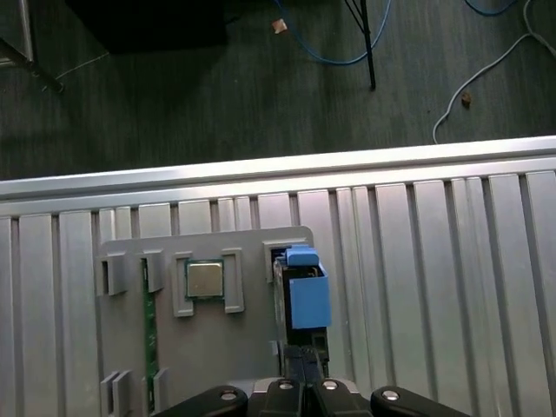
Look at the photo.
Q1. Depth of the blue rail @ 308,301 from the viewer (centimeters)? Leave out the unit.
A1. 17.9

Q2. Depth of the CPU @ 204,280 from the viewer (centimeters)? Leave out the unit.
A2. 31.4

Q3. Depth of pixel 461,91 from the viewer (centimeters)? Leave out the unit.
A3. 121.1

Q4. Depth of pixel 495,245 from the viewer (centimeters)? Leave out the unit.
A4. 34.6

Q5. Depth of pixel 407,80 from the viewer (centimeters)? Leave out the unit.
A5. 120.9

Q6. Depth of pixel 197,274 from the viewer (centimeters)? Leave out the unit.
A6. 31.5

